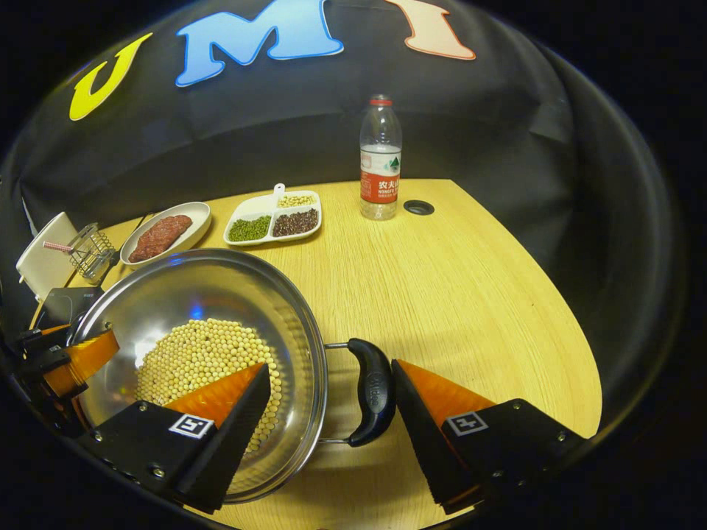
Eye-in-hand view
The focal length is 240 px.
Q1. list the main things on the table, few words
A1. metal pan, divided tray, dish of raw meat, bottle, wire basket

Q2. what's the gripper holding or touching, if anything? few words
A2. looks like the pan's black handle

Q3. For this image, is the camera closer to the spot at pixel x=338, y=182 or not, when compared with the spot at pixel x=386, y=171? Write 1 for yes and 0 for no.
A3. 0

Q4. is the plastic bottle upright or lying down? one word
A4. upright

Q5. If I'm looking through this camera, how far away is the light wooden table near x=458, y=287? Tell me briefly.
A5. About 10.0 in.

Q6. How far does the spot at pixel x=429, y=184 lie from the point of view of this shot? Tell me briefly.
A6. Roughly 18.9 in from the viewpoint.

Q7. The spot at pixel x=372, y=358 is it farther from camera than the spot at pixel x=418, y=210? Write 1 for yes and 0 for no.
A7. 0

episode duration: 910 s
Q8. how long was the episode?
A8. The episode lasted 910 s.

